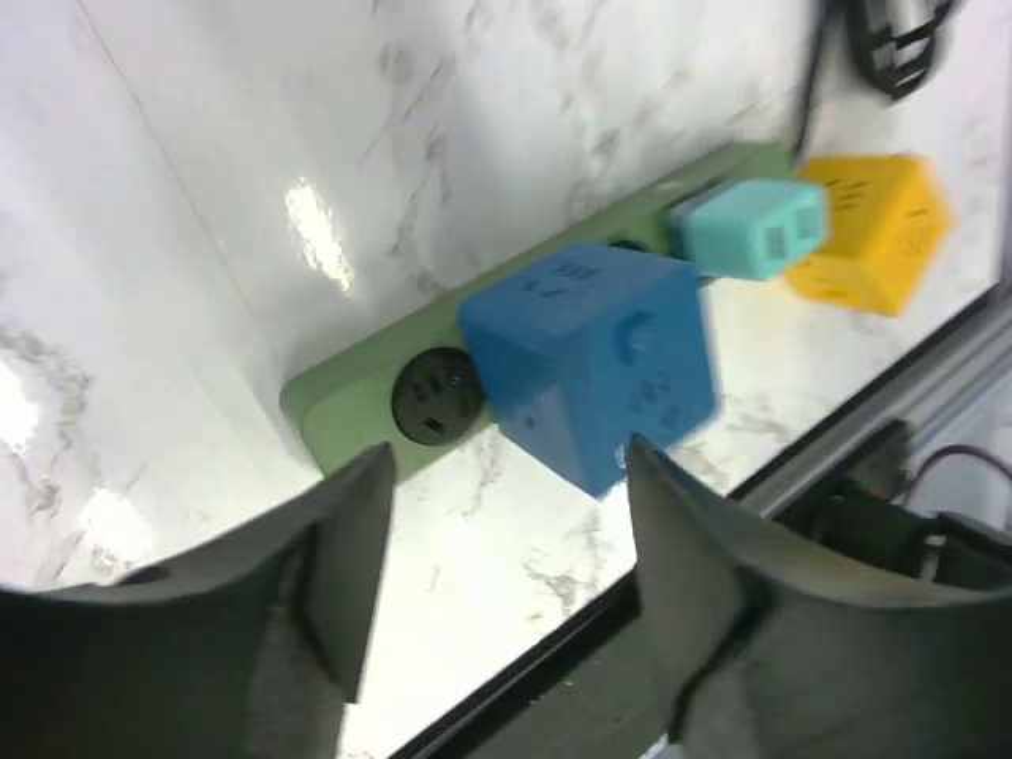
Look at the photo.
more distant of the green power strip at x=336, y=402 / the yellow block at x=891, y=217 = the yellow block
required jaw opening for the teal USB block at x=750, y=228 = 5.8 cm
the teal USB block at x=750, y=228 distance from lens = 22.0 cm
